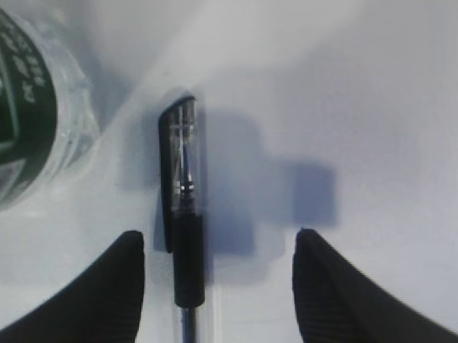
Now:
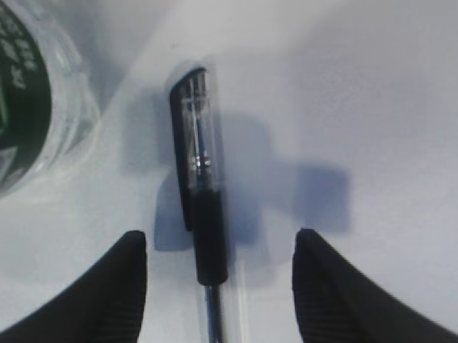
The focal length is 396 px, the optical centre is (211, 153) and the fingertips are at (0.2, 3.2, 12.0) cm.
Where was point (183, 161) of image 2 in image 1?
[168, 184]
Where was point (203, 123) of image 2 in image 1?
[190, 149]
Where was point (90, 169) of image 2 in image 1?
[87, 185]
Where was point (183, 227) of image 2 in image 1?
[164, 248]
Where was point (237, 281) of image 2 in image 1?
[213, 301]
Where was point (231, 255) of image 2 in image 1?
[209, 277]
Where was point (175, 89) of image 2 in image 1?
[165, 114]
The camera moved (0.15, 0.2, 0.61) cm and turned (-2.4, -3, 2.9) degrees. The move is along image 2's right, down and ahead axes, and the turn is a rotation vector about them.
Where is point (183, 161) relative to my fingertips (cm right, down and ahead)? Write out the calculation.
In image 1: (168, 184)
Lens distortion: small
With the camera's turn undone = (168, 184) rotated by (2.4, 3, -2.9) degrees = (190, 169)
Shift in y = 169 − 161 = 8 px, too small to triangulate
Estimated depth ≈ 12.3 cm
Right of the camera = (x − centre x) × depth ÷ focal length = (183 − 211) × 12.3 ÷ 396 = -0.9 cm
Down from the camera = (y − centre y) × depth ÷ focal length = (161 − 153) × 12.3 ÷ 396 = 0.2 cm
From the fingertips = (right, down, depth) − fingertips = (-0.9, 0.2, 12.3) − (0.2, 3.2, 12.0) = (-1.1, -3.0, 0.3) cm
Would the fingertips close on that exact spot? no
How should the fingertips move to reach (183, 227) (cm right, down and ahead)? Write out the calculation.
In image 1: (164, 248)
Lens distortion: small
With the camera's turn undone = (164, 248) rotated by (2.4, 3, -2.9) degrees = (190, 232)
Shift in x = 190 − 183 = 7 px, too small to triangulate
Estimated depth ≈ 13.0 cm
Right of the camera = (x − centre x) × depth ÷ focal length = (183 − 211) × 13.0 ÷ 396 = -0.9 cm
Down from the camera = (y − centre y) × depth ÷ focal length = (227 − 153) × 13.0 ÷ 396 = 2.4 cm
From the fingertips = (right, down, depth) − fingertips = (-0.9, 2.4, 13.0) − (0.2, 3.2, 12.0) = (-1.1, -0.8, 1.0) cm
Would the fingertips close on that exact spot? maybe
